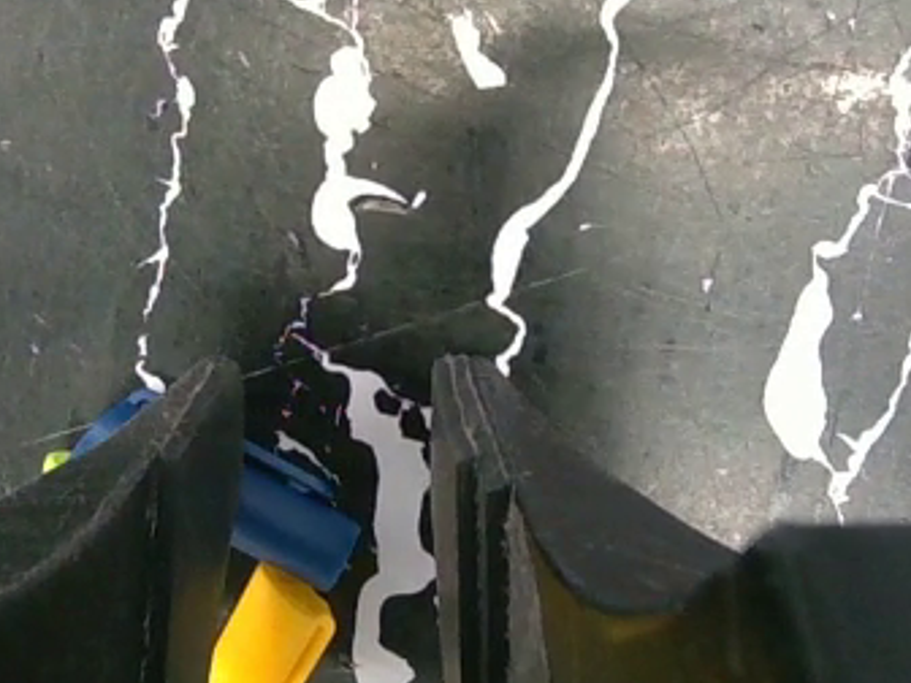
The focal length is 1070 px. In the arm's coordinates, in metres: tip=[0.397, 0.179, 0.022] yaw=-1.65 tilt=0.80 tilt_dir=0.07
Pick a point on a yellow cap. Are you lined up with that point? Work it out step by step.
Yellow cap: pixel (250, 681)
Where the gripper would land, going straight down: (341, 367)
Gap right in the image ≈ -0.012 m
Gap up in the image ≈ -0.045 m
Image right, in the arm's axes = (cos(yaw), sin(yaw)) = (cos(-1.65), sin(-1.65)) = (-0.079, -0.997)
Image up, in the arm's axes = (-sin(yaw), cos(yaw)) = (0.997, -0.079)
Move = gap right × image right + gap up × image up = -0.012 × (-0.079, -0.997) + (-0.045) × (0.997, -0.079) = (-0.044, 0.016) m
Target = tip + move = (0.397, 0.179) + (-0.044, 0.016) = (0.353, 0.195) m
Distance to move = √((-0.044)² + 0.016²) = 0.047 m
Lined up (within 0.02 m)? 0.047 ≥ 0.02, so no
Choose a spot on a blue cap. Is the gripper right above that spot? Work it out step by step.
Blue cap: pixel (302, 521)
Where the gripper would land, going straight down: (341, 367)
Gap right in the image ≈ -0.005 m
Gap up in the image ≈ -0.020 m
Image right, in the arm's axes = (cos(yaw), sin(yaw)) = (cos(-1.65), sin(-1.65)) = (-0.079, -0.997)
Image up, in the arm's axes = (-sin(yaw), cos(yaw)) = (0.997, -0.079)
Move = gap right × image right + gap up × image up = -0.005 × (-0.079, -0.997) + (-0.020) × (0.997, -0.079) = (-0.020, 0.007) m
Target = tip + move = (0.397, 0.179) + (-0.020, 0.007) = (0.377, 0.186) m
Distance to move = √((-0.020)² + 0.007²) = 0.021 m
Lined up (within 0.02 m)? 0.021 ≥ 0.02, so no
